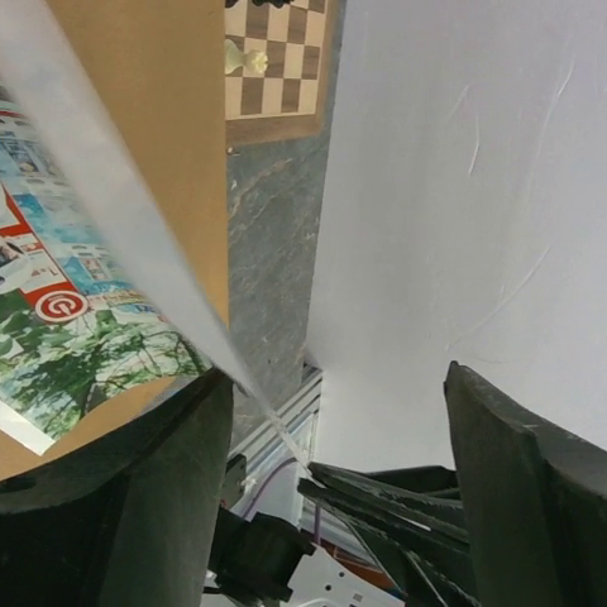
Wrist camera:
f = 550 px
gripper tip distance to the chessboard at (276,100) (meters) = 0.405
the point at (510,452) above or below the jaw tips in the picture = below
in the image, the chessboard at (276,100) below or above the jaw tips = above
